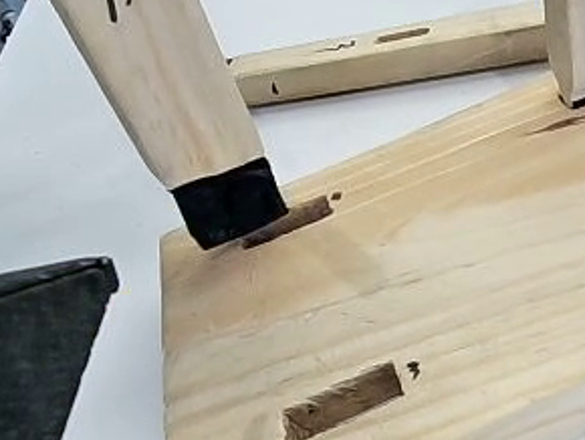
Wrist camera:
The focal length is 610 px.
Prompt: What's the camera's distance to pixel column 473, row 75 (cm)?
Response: Depth: 31.9 cm.

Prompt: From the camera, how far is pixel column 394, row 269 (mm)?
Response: 199 mm.

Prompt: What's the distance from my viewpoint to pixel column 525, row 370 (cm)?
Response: 15.4 cm or so.

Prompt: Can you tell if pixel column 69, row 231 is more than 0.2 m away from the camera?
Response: yes

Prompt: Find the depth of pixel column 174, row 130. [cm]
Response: Looks like 20.9 cm.

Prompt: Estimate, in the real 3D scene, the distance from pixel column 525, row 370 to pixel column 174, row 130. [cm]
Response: Approximately 13.2 cm.

